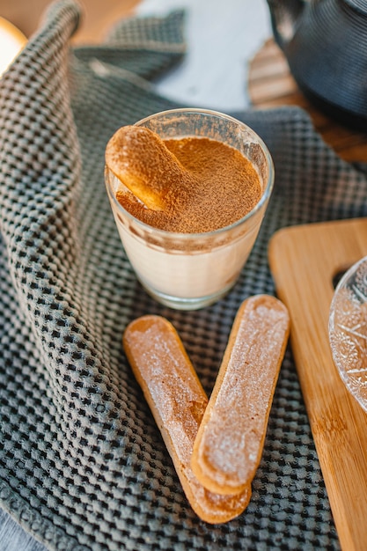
In this image, which is closer: the glass rim at (217, 231) or the glass base at (187, 301)?
Options: the glass base | the glass rim
the glass rim
In this image, which is closer: the surface at (190, 140) or the surface at (99, 58)?
Options: the surface at (99, 58) | the surface at (190, 140)
the surface at (190, 140)
In this image, which is closer: the surface at (280, 134) or the ladyfinger biscuit at (176, 408)?
Options: the ladyfinger biscuit at (176, 408) | the surface at (280, 134)
the ladyfinger biscuit at (176, 408)
Can you tell how far the surface at (174, 423) is from the camera?
Options: 40.6 in | 7.8 in | 13.5 in | 23.4 in
13.5 in
How long would a straight line from the glass rim at (217, 231) to the glass base at (187, 301) be?
Options: 6.1 in | 2.9 in | 1.4 in
2.9 in
Find the real distance, not the image one, between the surface at (280, 134) and the ladyfinger biscuit at (176, 408).
Options: 6.9 in | 3.2 in | 14.7 in | 1.5 in
6.9 in
Straight-line distance, the surface at (190, 140) to the surface at (99, 58)?
Options: 6.0 in | 2.8 in | 1.3 in | 0.6 in
6.0 in
